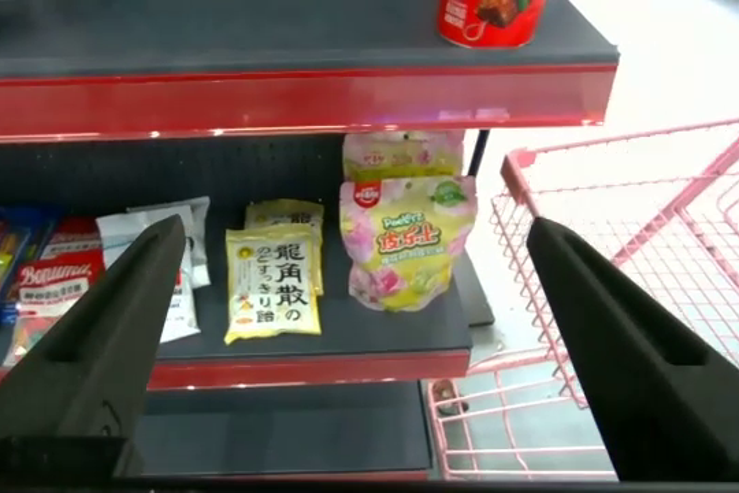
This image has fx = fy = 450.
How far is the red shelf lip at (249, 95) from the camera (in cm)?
28.5
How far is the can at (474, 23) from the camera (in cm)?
27.7
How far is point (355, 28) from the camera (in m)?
0.310
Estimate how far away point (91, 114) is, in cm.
29.5
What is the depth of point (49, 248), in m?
0.718
